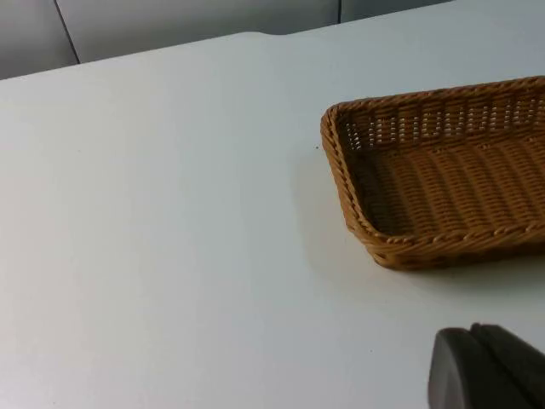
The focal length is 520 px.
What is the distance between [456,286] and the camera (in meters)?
0.45

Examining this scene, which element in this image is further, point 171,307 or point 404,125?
point 404,125

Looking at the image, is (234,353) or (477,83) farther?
(477,83)

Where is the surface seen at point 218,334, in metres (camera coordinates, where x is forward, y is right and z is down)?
(0.431, -0.047, 0.099)

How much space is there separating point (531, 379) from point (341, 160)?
1.312 ft

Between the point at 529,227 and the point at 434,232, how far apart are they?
3.17 inches

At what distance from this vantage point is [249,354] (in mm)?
418

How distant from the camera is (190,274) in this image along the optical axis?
1.554ft

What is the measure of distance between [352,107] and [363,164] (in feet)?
0.20

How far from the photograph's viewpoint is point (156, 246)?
1.636 feet

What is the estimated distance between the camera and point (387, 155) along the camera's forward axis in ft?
1.82

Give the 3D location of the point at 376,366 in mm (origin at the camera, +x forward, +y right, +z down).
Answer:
(404, 78, 118)

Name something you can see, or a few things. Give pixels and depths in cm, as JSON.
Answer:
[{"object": "basket", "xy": [346, 183], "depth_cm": 47.3}]

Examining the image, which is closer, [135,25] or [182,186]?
[182,186]

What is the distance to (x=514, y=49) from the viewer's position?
676 millimetres

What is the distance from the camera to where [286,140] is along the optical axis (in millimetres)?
591

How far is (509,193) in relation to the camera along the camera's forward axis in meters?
0.51

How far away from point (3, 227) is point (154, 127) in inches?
7.77
